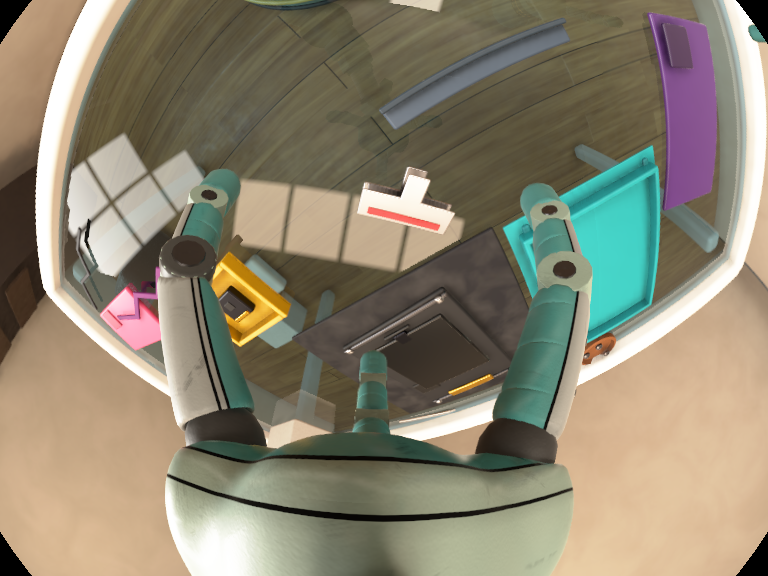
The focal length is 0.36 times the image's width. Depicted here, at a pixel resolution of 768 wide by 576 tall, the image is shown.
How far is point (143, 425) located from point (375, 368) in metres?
1.93

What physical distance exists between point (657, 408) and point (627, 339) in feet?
5.05

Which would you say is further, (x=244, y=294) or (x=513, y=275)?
(x=244, y=294)

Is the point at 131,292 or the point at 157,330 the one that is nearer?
the point at 131,292

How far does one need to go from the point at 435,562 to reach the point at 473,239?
291mm

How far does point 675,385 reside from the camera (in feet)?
3.24

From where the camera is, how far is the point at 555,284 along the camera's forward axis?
65mm

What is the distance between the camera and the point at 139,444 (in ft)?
3.27

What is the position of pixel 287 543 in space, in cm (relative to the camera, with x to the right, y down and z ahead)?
(-1.0, 2.6, 1.8)

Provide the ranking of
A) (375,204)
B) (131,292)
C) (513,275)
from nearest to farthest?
(375,204) < (513,275) < (131,292)

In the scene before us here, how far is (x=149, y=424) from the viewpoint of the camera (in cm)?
112.4

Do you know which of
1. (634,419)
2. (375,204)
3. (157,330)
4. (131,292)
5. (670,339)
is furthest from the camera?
(670,339)

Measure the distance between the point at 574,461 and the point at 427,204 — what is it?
1958mm

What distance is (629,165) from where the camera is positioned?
20.6cm

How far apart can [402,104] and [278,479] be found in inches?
9.70

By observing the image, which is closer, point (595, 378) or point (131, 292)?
point (131, 292)

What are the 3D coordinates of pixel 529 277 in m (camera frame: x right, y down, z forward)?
(0.187, -0.014, 0.319)

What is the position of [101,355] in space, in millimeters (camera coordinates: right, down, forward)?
(-1770, 423, 1022)

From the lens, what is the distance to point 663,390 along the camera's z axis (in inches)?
41.03

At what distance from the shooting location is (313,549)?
0.058ft

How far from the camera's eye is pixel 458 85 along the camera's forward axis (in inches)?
7.11

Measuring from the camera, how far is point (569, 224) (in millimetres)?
80

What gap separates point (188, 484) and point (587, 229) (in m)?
0.39
